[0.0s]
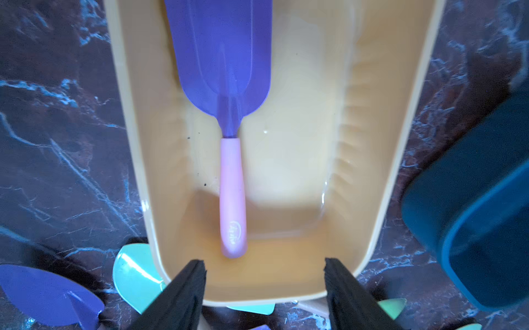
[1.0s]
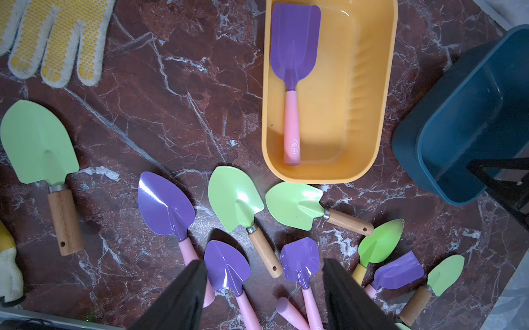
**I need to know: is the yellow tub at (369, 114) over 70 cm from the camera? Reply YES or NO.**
NO

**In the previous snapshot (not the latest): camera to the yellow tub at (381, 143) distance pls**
Its depth is about 13.4 cm.

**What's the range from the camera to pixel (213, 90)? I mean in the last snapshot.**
Maybe 26.9 cm.

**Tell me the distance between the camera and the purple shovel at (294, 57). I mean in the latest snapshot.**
26.2 cm from the camera.

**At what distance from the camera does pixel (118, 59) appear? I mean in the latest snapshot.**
It's about 24.3 cm away.

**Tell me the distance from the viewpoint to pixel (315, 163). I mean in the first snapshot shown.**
The depth is 18.4 cm.

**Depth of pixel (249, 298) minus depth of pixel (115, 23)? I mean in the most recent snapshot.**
Around 10.4 cm, I think.

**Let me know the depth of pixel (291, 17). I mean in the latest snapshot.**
24.7 cm or so.

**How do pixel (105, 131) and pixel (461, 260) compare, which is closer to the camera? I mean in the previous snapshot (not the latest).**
pixel (105, 131)

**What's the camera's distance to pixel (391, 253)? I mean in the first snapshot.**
24.5 cm or so.

